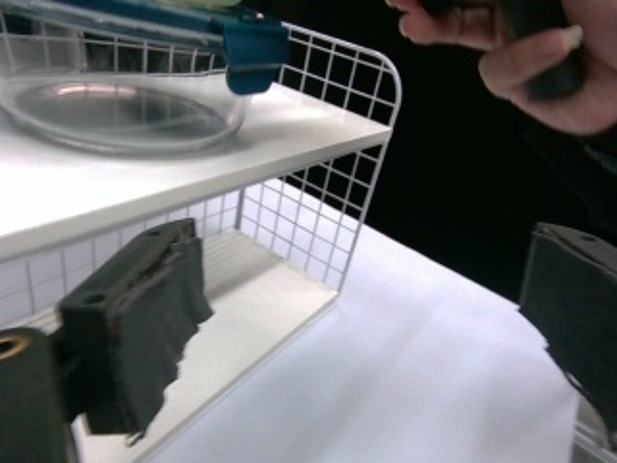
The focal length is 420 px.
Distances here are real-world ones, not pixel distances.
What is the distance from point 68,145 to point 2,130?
0.030 metres

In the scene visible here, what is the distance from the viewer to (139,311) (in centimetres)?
7.1

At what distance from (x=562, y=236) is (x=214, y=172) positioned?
15.9cm

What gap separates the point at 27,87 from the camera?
0.635 ft

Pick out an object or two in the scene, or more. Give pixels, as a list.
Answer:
- white wire rack (321, 116)
- dark blue lid (178, 31)

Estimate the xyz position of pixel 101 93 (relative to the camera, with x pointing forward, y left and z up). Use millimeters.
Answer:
(203, 99, 66)

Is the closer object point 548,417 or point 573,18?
point 573,18

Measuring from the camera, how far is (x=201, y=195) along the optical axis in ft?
0.659

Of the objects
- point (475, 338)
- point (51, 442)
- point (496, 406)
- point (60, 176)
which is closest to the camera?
point (51, 442)

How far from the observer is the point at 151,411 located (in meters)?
0.076

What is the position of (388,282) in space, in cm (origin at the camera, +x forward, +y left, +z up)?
(51.0, -9.9, -6.3)

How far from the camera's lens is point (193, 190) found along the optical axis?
0.642 feet

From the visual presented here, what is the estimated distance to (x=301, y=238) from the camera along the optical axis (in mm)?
550

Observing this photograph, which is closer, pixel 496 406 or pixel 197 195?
pixel 197 195

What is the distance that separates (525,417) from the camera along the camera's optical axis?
0.375 metres

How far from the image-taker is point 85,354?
0.067m

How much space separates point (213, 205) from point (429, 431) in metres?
0.382

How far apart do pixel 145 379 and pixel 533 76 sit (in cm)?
19.7
